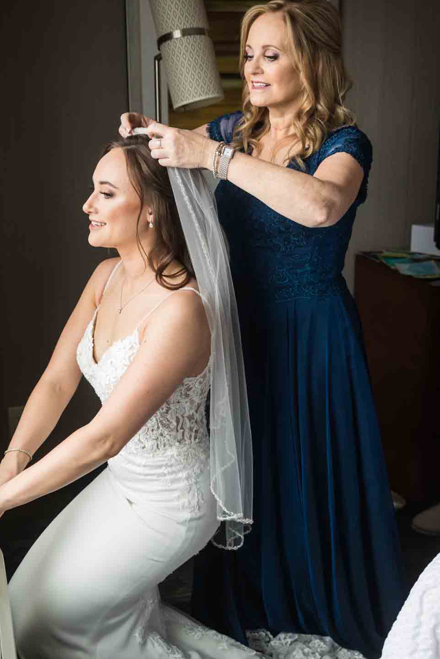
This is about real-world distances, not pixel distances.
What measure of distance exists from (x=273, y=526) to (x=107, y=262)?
2.44ft

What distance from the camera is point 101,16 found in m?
2.97

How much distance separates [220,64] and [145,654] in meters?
2.16

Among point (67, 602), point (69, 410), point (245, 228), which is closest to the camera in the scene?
point (67, 602)

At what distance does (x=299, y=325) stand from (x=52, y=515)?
1.39m

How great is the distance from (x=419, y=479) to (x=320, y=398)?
43.2 inches

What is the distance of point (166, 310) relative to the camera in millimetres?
1657

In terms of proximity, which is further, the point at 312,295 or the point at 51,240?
the point at 51,240

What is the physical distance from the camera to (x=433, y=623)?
1355 mm

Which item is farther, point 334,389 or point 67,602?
point 334,389

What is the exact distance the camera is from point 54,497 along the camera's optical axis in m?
3.07

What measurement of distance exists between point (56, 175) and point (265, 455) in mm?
1508

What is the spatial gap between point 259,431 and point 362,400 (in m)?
0.26

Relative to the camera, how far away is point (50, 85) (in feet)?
9.76

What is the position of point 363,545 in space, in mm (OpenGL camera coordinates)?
(350, -528, -2051)

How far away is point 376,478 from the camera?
6.65 ft

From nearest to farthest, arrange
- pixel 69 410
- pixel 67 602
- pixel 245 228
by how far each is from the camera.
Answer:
1. pixel 67 602
2. pixel 245 228
3. pixel 69 410

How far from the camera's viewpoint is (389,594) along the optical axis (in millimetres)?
2051

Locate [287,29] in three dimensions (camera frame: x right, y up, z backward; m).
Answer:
(0.15, 0.65, -1.87)

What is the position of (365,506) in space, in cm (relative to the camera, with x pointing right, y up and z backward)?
(36, -43, -205)

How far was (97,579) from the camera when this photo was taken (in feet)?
5.32

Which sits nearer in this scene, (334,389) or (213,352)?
(213,352)

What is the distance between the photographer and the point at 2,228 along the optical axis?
9.95ft
